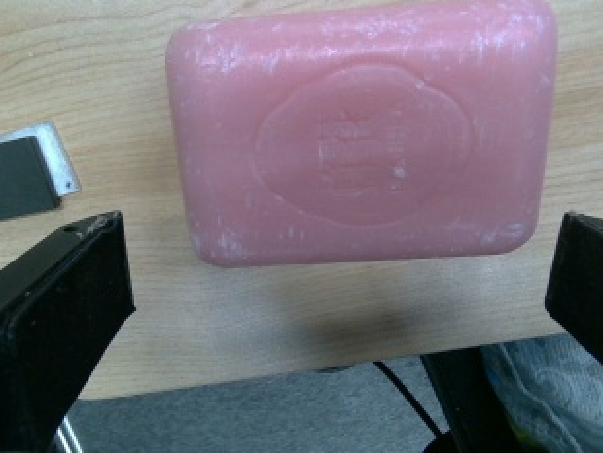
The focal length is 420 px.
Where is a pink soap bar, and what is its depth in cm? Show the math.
Position in the image: (360, 117)
Edges: (180, 152), (548, 121)
Span in the image = sqrt((548 - 180)**2 + (152 - 121)**2) = 369 px
True span ~ 7.2 cm
Distance from the camera = focal length * true span / span in the image = 420 * 7.2 / 369 = 8.2 cm
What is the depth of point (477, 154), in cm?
8.2
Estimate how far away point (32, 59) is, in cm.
10.9
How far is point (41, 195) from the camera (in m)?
0.117
